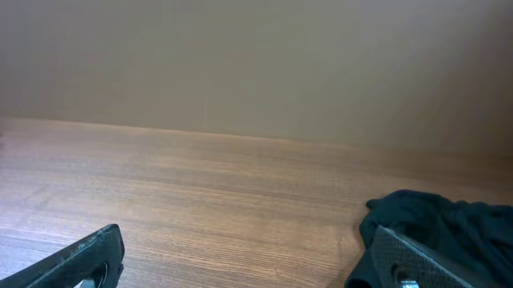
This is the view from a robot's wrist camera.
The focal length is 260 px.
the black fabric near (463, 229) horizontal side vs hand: right
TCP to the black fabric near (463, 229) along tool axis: 16 centimetres
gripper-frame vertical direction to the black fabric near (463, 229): down
